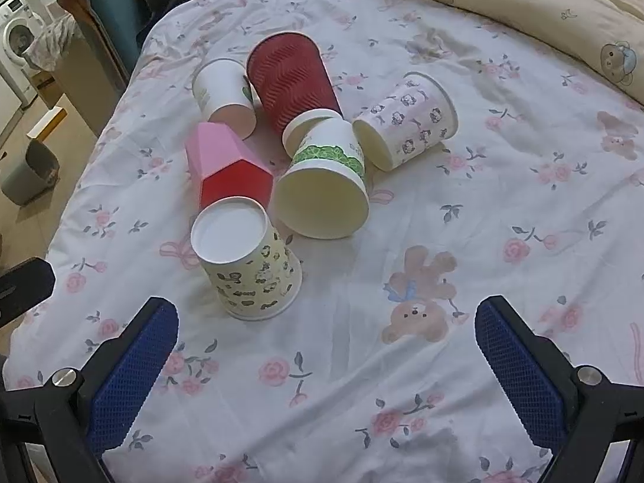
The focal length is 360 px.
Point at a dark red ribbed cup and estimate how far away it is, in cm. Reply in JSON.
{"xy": [291, 79], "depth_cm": 33.2}
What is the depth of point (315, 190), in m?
0.259
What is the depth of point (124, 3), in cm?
53.9
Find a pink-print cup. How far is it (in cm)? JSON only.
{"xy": [409, 129], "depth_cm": 28.4}
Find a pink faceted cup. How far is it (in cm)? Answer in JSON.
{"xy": [229, 170], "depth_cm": 27.6}
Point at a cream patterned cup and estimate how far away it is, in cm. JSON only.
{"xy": [247, 262], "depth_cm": 21.6}
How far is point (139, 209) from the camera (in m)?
0.341
